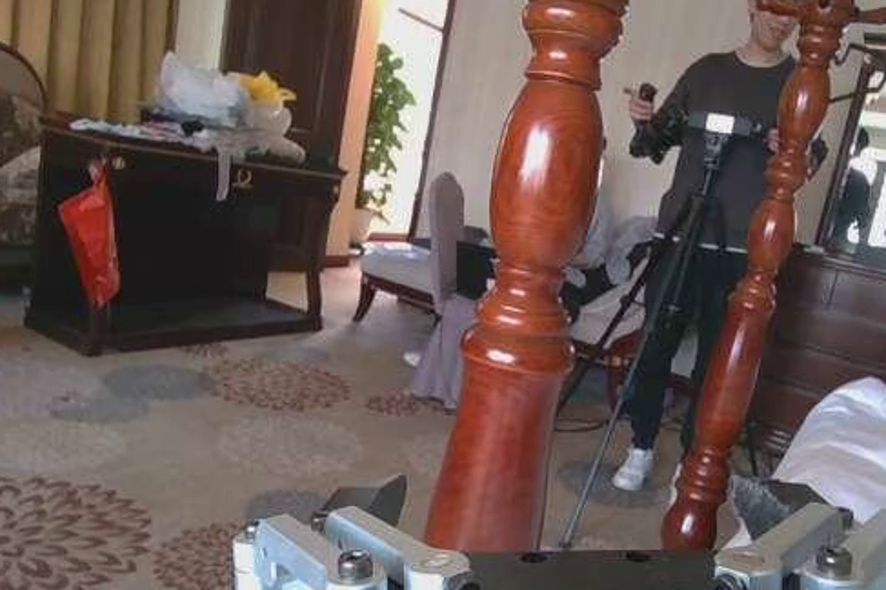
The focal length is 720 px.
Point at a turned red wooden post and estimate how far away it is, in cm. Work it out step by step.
Pixel: (519, 356)
Opposite edges: (491, 202), (588, 220)
Apparent size = sqrt((588 - 491)^2 + (220 - 202)^2) = 99 px
Real size: about 7.1 cm
Depth = focal length * real size / apparent size = 720 * 7.1 / 99 = 51.6 cm
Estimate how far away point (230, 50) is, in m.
4.226
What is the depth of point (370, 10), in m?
4.912
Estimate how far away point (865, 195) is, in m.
3.327
